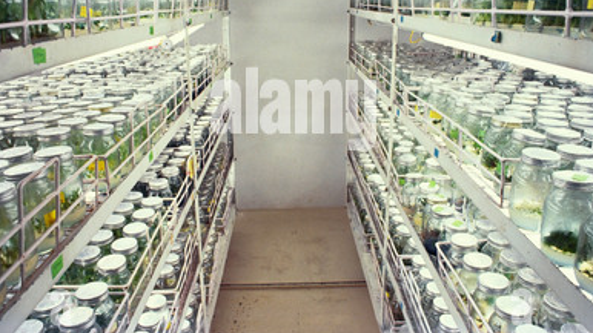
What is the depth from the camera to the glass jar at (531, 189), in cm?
87.0
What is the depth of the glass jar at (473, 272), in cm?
110.9
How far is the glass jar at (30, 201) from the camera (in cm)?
79.3
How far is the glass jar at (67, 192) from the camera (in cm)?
88.6
